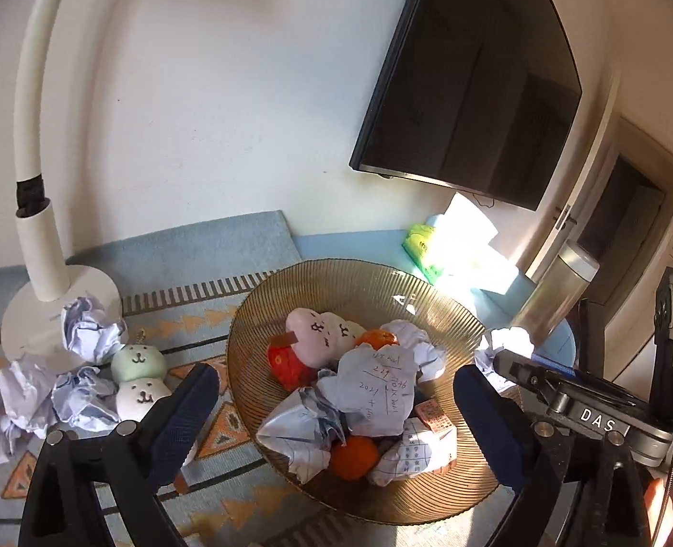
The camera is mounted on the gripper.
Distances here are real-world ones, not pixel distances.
range pixel 168,305 to pixel 433,190: 58.2 cm.
range pixel 433,83 to pixel 257,101: 22.0 cm.
range pixel 554,213 to pixel 378,343: 178.8 cm.
